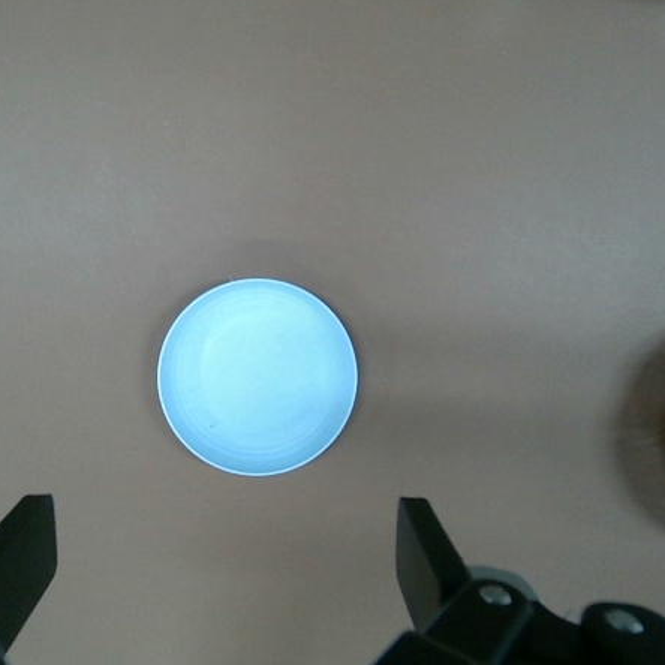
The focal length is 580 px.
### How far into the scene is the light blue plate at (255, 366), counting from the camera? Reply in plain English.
The distance between the lens and the light blue plate at (255, 366) is 59.4 centimeters.

